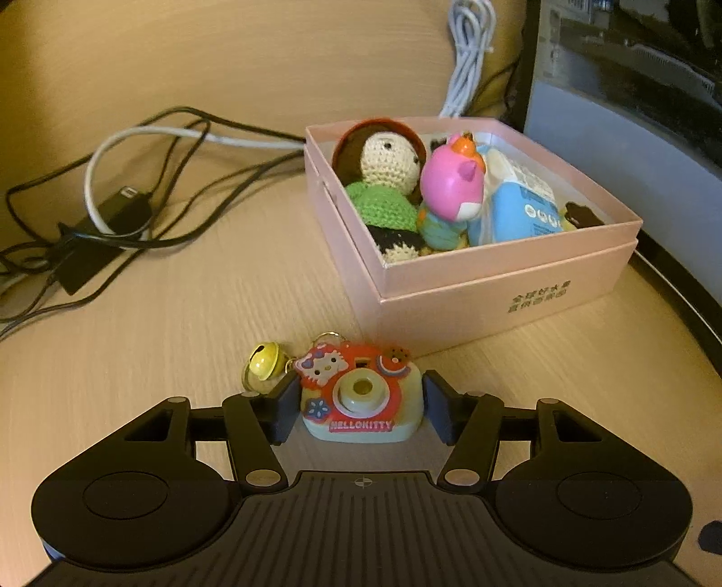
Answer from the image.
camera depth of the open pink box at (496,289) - 15.9 cm
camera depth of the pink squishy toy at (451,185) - 17.0 cm
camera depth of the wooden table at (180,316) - 20.4 cm
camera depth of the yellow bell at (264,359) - 16.6 cm
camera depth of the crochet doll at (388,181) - 23.7 cm
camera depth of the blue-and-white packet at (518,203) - 18.1 cm
